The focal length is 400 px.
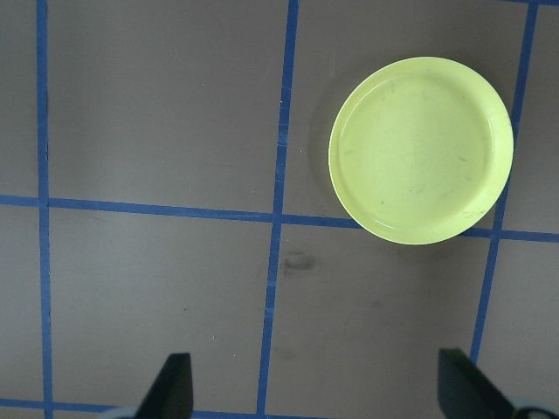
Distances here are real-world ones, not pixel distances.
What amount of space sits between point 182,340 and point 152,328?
36mm

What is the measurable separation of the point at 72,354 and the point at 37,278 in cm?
9.5

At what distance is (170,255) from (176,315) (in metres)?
0.069

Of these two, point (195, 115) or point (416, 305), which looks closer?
point (195, 115)

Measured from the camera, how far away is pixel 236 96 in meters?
0.405

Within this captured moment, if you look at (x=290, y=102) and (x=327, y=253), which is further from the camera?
(x=327, y=253)

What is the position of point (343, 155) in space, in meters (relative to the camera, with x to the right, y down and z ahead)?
(0.062, -0.055, 0.413)

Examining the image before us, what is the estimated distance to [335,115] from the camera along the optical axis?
41.0 cm

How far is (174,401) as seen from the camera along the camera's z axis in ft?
0.400

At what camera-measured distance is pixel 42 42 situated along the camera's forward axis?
15.45 inches

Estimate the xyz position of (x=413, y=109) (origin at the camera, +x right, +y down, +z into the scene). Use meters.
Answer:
(0.132, -0.100, 0.407)

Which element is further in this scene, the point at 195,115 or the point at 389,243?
the point at 389,243

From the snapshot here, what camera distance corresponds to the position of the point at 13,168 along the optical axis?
1.358 ft

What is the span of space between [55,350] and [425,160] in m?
0.455

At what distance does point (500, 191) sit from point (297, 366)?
28.9 cm

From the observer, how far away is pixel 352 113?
404 mm

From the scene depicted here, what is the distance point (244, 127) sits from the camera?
1.347 ft

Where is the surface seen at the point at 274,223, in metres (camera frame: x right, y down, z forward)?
(-0.009, 0.016, 0.430)

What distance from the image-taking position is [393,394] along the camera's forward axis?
0.469 metres

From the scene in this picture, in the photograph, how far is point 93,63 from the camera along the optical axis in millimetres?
397

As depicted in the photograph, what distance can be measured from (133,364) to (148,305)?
75 mm
